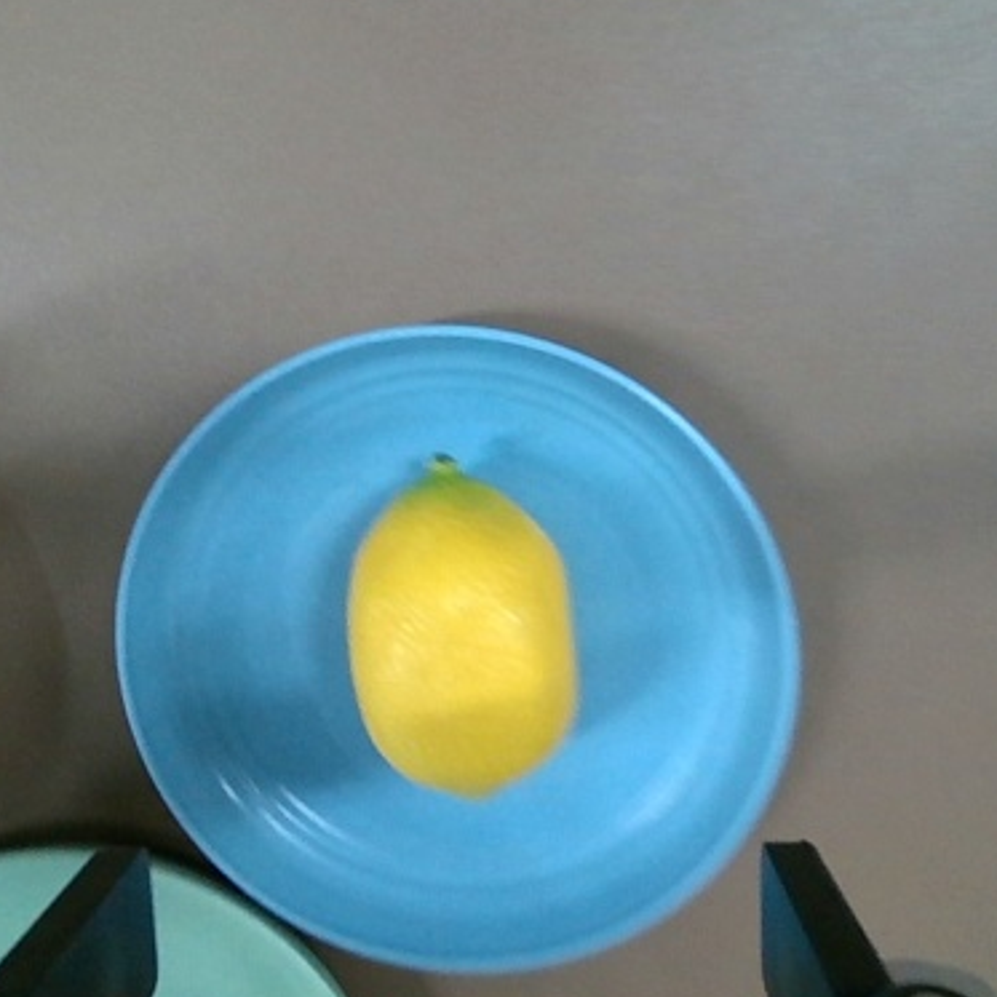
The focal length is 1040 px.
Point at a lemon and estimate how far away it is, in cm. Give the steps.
Location: (458, 584)
Edges: (445, 457), (474, 795)
Size in pixels = sqrt((474 - 445)^2 + (795 - 457)^2) = 339 px
Real size ≈ 9.0 cm
Distance from the camera = focal length * real size / size in pixels = 1040 * 9.0 / 339 = 27.6 cm
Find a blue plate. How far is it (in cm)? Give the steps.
Location: (549, 872)
Edges: (118, 649), (797, 649)
Size in pixels = 797 - 118 = 679 px
Real size ≈ 19.6 cm
Distance from the camera = focal length * real size / size in pixels = 1040 * 19.6 / 679 = 30.0 cm
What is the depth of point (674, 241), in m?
0.293
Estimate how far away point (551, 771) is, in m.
0.321
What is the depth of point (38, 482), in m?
0.325
